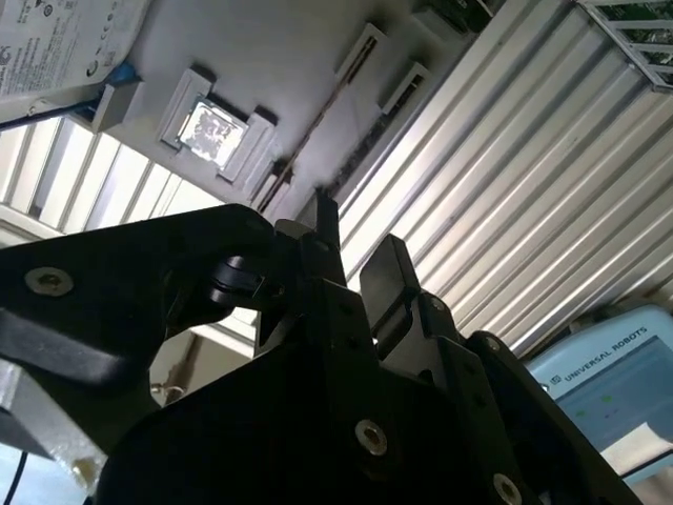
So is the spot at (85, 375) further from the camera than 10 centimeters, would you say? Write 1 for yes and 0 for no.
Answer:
0
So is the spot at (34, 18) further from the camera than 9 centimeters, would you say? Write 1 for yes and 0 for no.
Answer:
1
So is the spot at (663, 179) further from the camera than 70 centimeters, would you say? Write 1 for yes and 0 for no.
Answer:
0
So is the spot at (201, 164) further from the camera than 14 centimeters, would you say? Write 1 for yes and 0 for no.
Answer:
1
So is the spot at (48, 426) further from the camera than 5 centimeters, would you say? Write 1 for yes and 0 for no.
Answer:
1
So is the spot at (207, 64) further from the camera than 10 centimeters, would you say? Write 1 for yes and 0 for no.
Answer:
1
